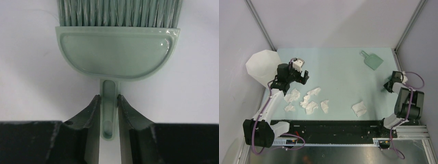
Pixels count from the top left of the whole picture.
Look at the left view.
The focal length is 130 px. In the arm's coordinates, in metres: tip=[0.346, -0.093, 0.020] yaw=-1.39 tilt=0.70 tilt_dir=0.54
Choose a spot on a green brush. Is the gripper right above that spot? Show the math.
Green brush: pixel (118, 54)
Going straight down, the gripper lands at: (108, 95)
Error right in the image ~ 0.016 m
Error up in the image ~ 0.046 m
Image right, in the arm's axes = (cos(yaw), sin(yaw)) = (cos(-1.39), sin(-1.39)) = (0.180, -0.984)
Image up, in the arm's axes = (-sin(yaw), cos(yaw)) = (0.984, 0.180)
Move = error right * image right + error up * image up = 0.016 * (0.180, -0.984) + 0.046 * (0.984, 0.180) = (0.048, -0.007) m
Goal = tip + move = (0.346, -0.093) + (0.048, -0.007) = (0.394, -0.100) m
Length of the move = sqrt(0.048**2 + (-0.007)**2) = 0.049 m
Lined up (within 0.02 m)? 0.049 >= 0.02, so no
